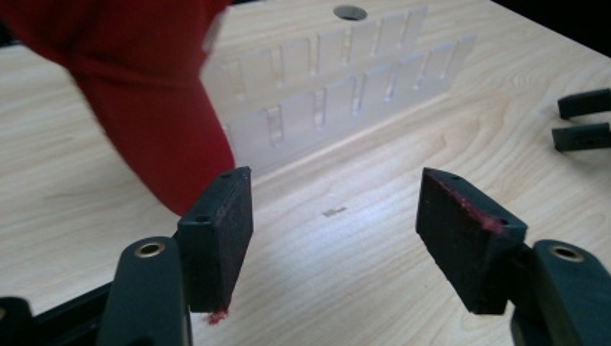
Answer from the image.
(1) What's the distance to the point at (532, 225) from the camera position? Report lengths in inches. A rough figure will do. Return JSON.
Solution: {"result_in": 10}
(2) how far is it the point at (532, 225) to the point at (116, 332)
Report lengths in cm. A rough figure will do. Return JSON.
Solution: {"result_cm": 30}
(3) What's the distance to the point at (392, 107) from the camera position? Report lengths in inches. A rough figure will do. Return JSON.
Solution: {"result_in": 12}
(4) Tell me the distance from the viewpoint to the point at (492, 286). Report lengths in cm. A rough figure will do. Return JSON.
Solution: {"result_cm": 7}
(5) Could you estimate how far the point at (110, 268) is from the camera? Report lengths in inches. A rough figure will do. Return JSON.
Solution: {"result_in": 8}
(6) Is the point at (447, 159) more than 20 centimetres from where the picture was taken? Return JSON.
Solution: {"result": true}
